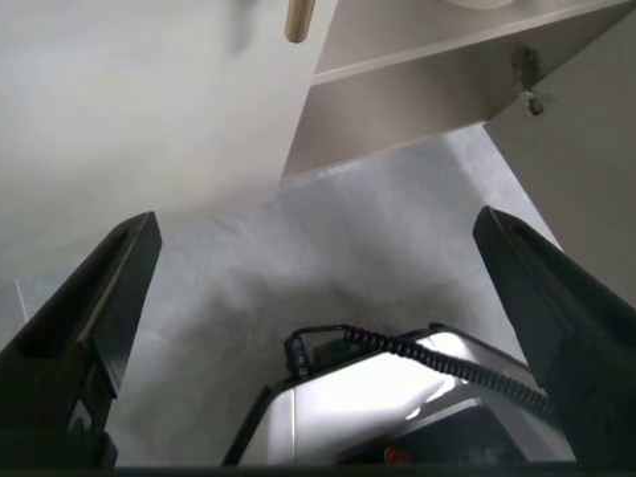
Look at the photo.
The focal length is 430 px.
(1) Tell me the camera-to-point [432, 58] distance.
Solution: Around 28.3 inches.
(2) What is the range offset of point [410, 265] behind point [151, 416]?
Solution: Around 4.7 inches.
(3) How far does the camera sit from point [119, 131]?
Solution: Around 12.2 inches.
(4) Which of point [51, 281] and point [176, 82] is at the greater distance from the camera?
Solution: Point [51, 281].
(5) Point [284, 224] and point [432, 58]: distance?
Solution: Around 14.4 inches.
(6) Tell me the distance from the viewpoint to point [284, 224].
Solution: Around 29.4 inches.
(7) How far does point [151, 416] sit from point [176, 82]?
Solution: Around 22.5 inches.
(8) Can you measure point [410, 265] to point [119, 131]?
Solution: Around 22.8 inches.
